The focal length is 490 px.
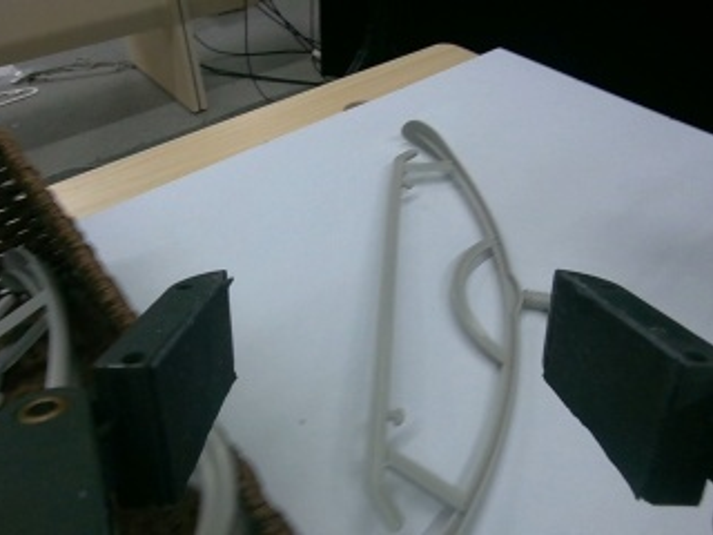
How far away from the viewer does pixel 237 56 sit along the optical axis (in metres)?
2.06

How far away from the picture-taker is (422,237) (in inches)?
16.08

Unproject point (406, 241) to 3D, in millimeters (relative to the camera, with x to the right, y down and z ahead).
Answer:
(42, -21, 406)

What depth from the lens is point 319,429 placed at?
0.954 ft

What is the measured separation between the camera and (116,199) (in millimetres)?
456

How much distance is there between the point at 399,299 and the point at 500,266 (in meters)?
0.09

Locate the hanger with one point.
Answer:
(486, 290)

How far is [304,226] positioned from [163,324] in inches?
13.33

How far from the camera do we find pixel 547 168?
1.580ft

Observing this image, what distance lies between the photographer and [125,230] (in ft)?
1.31

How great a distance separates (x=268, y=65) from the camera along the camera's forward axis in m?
2.01

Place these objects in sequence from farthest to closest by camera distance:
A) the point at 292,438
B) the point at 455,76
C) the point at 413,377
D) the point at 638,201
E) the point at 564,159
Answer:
the point at 455,76 > the point at 564,159 > the point at 638,201 > the point at 413,377 > the point at 292,438

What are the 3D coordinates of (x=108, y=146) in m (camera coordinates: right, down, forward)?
(-0.861, -0.421, 1.660)

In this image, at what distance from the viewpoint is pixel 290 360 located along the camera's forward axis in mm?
323

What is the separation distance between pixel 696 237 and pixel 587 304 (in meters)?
0.42

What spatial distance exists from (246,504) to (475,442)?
0.17 m

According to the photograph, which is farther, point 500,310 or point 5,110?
point 5,110

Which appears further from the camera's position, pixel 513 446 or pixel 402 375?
pixel 402 375
